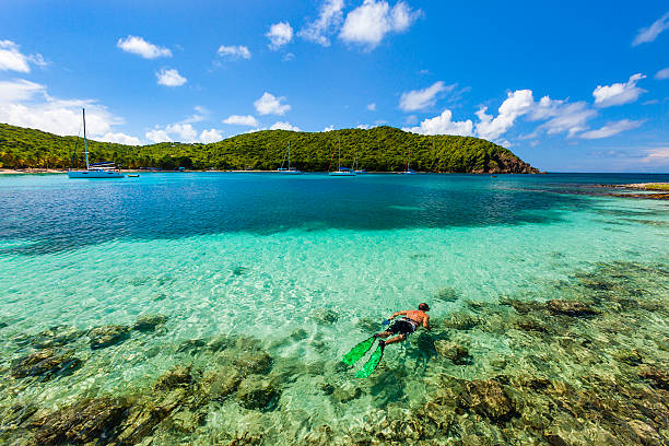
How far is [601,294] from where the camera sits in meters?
9.86

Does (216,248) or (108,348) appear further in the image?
(216,248)

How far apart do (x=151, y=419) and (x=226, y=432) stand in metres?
1.49

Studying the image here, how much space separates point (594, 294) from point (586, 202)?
135 ft

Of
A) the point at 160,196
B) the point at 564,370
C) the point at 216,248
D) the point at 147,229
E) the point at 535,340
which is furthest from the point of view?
the point at 160,196

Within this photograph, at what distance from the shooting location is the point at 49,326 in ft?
24.5

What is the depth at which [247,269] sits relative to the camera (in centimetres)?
1217

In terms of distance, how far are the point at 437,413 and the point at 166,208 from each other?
108 ft

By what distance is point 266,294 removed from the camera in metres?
9.85

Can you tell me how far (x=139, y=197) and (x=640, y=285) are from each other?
51.6 m

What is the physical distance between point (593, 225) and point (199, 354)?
30650 millimetres

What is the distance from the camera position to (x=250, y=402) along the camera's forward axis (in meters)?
5.26

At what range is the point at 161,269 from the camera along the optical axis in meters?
11.8

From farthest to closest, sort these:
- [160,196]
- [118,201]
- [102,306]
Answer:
1. [160,196]
2. [118,201]
3. [102,306]

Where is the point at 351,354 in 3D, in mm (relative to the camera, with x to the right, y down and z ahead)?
(435, 3383, 6578)

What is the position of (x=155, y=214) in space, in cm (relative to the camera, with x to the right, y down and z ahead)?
(-1762, -81, 2525)

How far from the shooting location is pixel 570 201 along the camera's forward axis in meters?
40.6

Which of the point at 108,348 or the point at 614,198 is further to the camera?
the point at 614,198

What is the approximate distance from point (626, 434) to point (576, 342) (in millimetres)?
3037

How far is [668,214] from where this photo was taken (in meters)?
27.4

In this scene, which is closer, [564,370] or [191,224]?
[564,370]

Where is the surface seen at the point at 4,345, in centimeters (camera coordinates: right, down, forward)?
(-847, 316, 659)

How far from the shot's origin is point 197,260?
1298 centimetres
